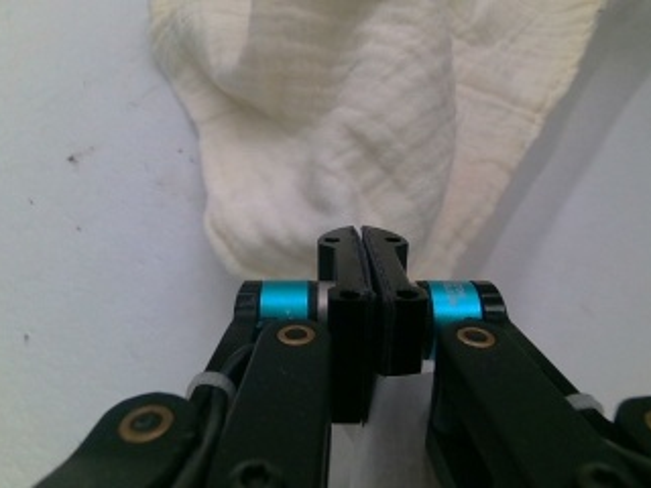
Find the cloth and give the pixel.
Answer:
(342, 123)

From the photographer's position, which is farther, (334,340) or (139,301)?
(139,301)

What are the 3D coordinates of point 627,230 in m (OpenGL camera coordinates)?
(0.111, 0.005, -0.164)

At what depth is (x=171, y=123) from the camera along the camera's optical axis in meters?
0.213

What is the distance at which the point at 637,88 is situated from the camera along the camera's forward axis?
203mm

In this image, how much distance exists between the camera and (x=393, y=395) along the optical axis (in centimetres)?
8.1

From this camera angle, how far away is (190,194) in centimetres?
18.8

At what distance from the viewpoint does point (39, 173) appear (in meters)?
0.201

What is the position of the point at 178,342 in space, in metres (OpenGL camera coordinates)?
(-0.051, -0.034, -0.152)

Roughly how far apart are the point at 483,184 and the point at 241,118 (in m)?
0.109

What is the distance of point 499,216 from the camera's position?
0.171m

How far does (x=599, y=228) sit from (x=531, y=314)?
4.7cm

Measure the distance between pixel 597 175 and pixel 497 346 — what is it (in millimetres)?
143

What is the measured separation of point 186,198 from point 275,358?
0.447ft

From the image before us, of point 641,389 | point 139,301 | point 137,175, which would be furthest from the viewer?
point 137,175

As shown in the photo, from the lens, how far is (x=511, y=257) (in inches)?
6.35

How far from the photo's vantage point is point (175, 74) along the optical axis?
0.228m

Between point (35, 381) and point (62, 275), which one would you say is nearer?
point (35, 381)
